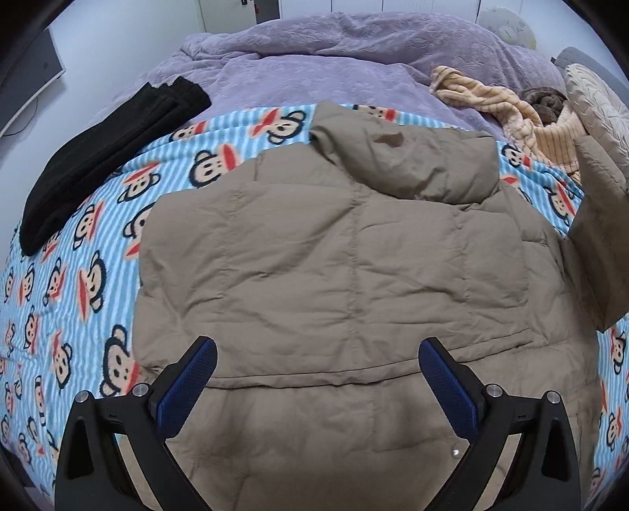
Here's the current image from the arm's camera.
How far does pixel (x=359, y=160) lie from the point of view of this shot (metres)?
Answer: About 0.217 metres.
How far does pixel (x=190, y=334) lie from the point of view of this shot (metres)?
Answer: About 0.161 metres.
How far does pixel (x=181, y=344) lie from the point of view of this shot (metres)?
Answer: About 0.155 metres.
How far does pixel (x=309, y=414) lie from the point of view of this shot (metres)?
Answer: About 0.143 metres.
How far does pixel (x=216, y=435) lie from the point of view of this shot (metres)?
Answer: About 0.130 metres.
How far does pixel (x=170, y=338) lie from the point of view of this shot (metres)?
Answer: About 0.156 metres.
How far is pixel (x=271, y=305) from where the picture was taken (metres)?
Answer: Estimated at 0.170 metres.
